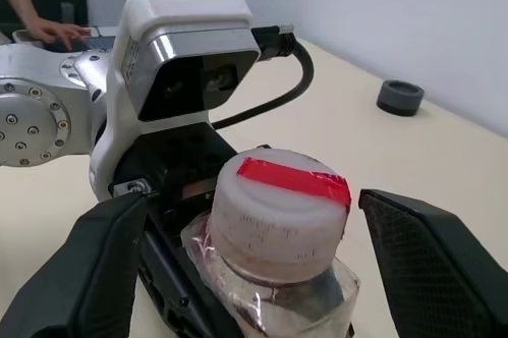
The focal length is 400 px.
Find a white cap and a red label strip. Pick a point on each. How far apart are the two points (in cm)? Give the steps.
White cap: pixel (277, 234), depth ≈ 10.6 cm
Red label strip: pixel (325, 185), depth ≈ 11.4 cm
Difference in the image plane ≈ 1.9 cm
Depth difference = 11.4 - 10.6 = 0.8 cm
Straight-line distance = sqrt(difference in the image plane^2 + depth difference^2) = sqrt(1.9^2 + 0.8^2) = 2.1 cm
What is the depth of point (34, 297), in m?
0.062
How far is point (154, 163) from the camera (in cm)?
17.1
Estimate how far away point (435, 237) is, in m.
0.073
